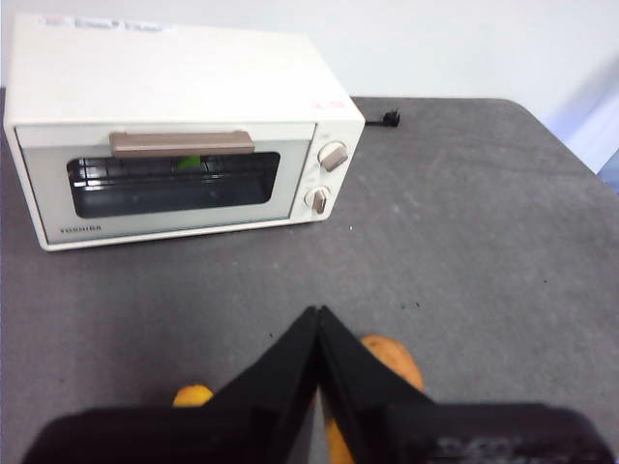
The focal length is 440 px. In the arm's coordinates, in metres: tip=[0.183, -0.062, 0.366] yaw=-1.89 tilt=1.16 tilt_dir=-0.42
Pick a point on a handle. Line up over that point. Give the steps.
Handle: at (128, 145)
Spot straight below the gripper: below the image
Gap right in the image ~ -0.141 m
Gap up in the image ~ 0.276 m
Image right, in the arm's axes = (cos(yaw), sin(yaw)) = (cos(-1.89), sin(-1.89)) = (-0.314, -0.949)
Image up, in the arm's axes = (-sin(yaw), cos(yaw)) = (0.949, -0.314)
Move = gap right * image right + gap up * image up = -0.141 * (-0.314, -0.949) + 0.276 * (0.949, -0.314) = (0.306, 0.047) m
Goal = tip + move = (0.183, -0.062) + (0.306, 0.047) = (0.489, -0.015) m
Distance to move = sqrt(0.306**2 + 0.047**2) = 0.310 m
Lined up to begin with (within 0.02 m)? 0.310 >= 0.02, so no
